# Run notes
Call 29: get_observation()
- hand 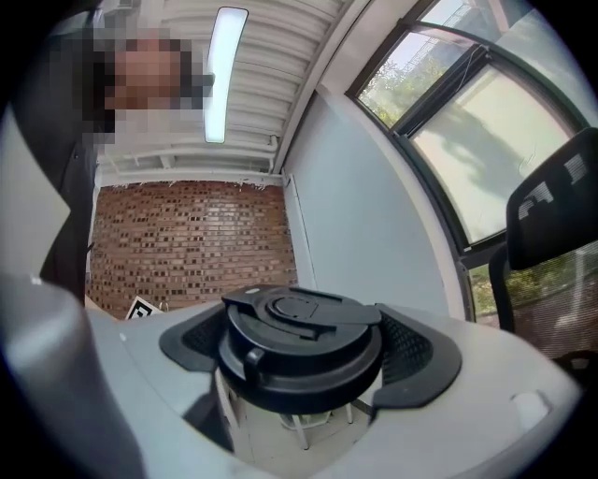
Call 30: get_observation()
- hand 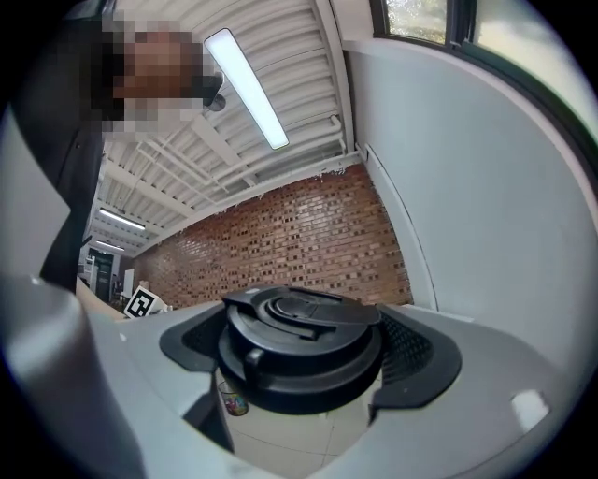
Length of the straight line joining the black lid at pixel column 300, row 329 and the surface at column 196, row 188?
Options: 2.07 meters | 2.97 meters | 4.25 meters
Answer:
2.97 meters
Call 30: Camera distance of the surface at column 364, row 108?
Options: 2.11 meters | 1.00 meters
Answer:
1.00 meters
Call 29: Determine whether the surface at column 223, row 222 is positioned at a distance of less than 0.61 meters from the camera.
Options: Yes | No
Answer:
No
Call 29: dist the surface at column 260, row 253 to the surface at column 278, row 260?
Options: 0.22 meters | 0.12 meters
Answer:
0.22 meters
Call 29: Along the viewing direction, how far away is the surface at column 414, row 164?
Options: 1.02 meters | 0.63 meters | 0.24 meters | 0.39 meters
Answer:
0.63 meters
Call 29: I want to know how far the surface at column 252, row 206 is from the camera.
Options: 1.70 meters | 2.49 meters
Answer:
1.70 meters
